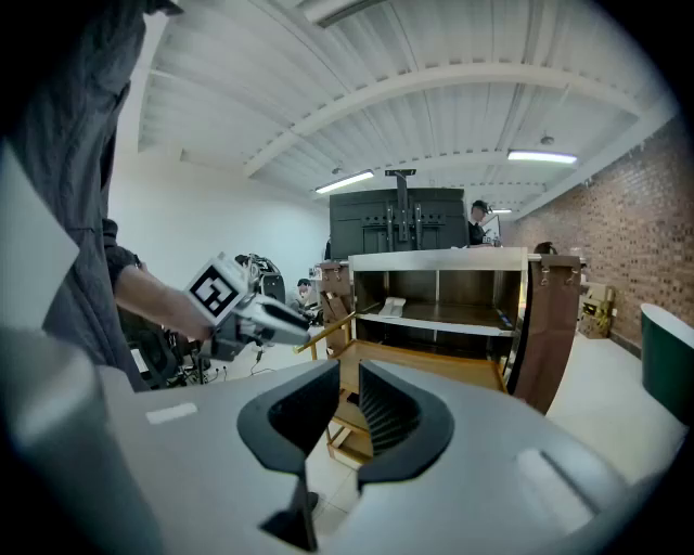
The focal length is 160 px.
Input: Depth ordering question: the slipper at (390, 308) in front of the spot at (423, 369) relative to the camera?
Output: no
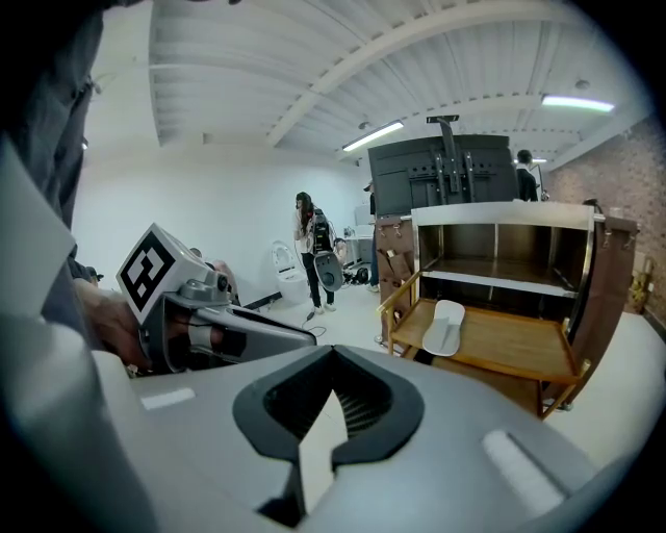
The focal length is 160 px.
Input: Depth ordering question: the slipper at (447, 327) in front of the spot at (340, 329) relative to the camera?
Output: yes
